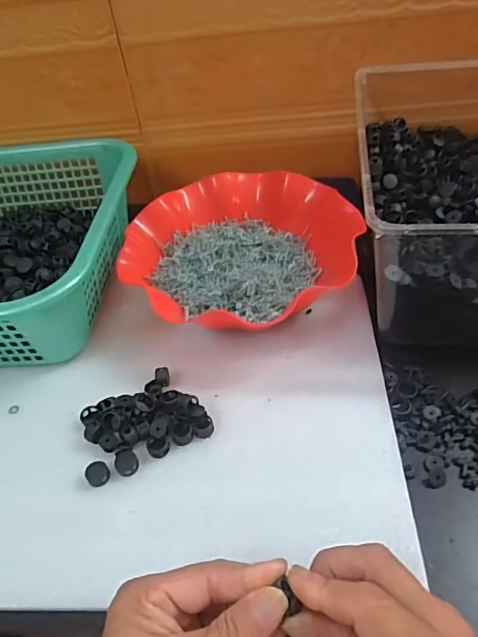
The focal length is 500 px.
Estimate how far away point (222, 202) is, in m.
0.477
